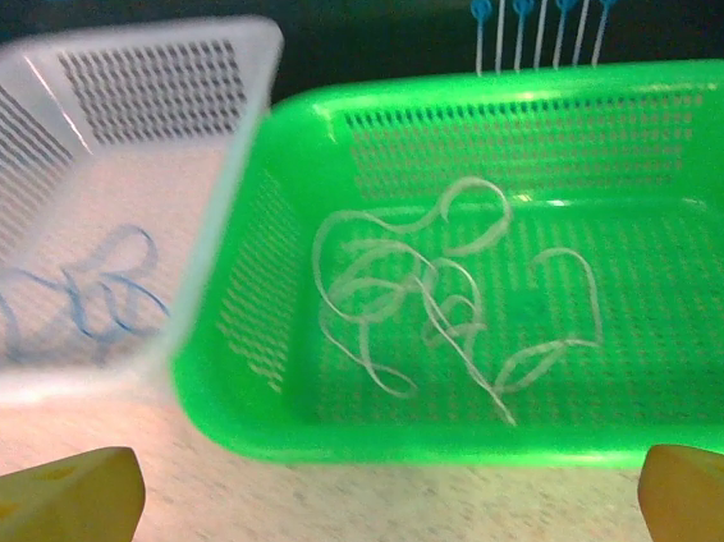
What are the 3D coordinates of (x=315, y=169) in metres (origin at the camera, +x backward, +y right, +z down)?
(-0.375, -0.034, -0.075)

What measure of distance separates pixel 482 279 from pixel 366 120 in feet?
0.462

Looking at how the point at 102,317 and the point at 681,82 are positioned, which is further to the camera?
the point at 102,317

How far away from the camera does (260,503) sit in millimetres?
280

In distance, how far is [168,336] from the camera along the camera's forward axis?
0.755 ft

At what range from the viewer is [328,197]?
39.0 cm

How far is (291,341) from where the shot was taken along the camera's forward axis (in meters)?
0.324

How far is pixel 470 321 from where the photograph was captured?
1.083 ft

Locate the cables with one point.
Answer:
(418, 295)

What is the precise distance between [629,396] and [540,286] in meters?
0.091

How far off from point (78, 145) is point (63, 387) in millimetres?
362

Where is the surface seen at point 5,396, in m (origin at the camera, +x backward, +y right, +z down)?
(-0.226, -0.159, 0.056)

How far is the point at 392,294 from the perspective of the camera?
1.150 ft

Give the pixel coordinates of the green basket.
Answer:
(482, 448)

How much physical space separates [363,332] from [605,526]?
0.581 feet

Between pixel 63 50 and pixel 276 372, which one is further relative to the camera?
pixel 63 50

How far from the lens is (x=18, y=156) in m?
0.449

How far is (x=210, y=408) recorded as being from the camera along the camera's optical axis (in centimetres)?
21.6

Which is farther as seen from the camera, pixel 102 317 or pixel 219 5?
pixel 219 5
